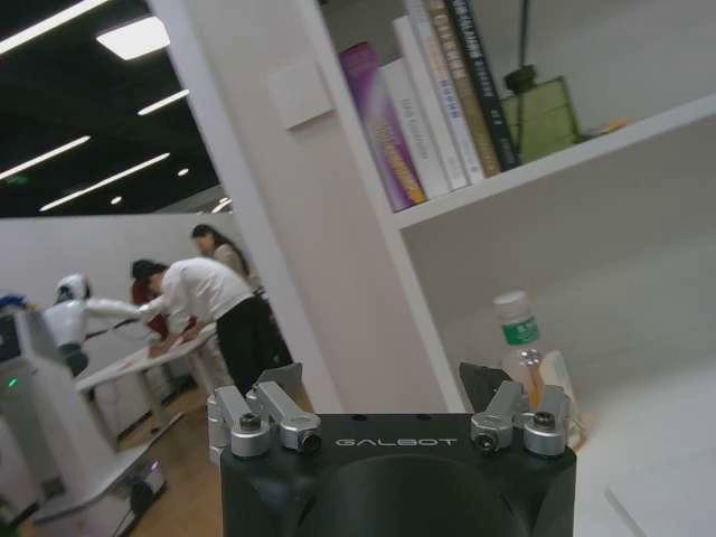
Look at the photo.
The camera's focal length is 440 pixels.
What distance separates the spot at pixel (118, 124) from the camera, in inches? ~181.5 inches
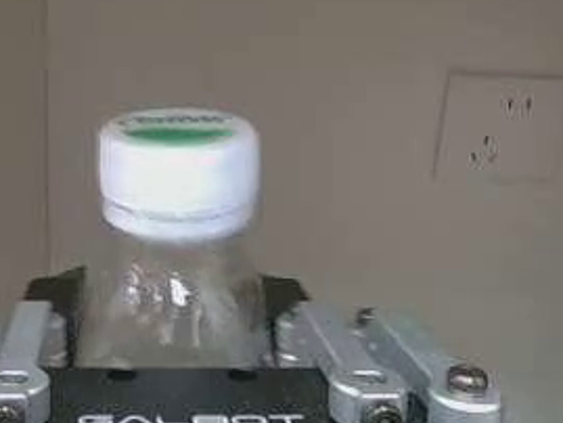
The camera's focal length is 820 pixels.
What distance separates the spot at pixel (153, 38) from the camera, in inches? ~22.6 inches
